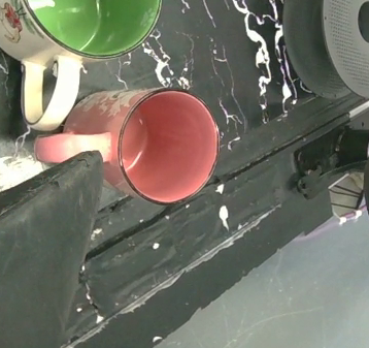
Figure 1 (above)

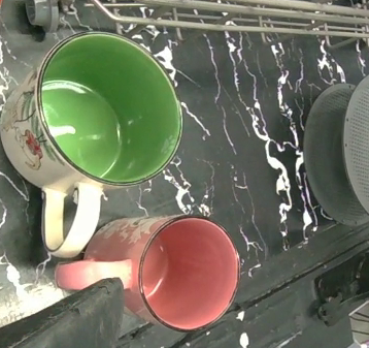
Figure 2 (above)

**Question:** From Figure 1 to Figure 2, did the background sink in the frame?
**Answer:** Yes

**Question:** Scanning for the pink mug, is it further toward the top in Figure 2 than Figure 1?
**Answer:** No

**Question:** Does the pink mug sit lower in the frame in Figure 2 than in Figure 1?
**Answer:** Yes

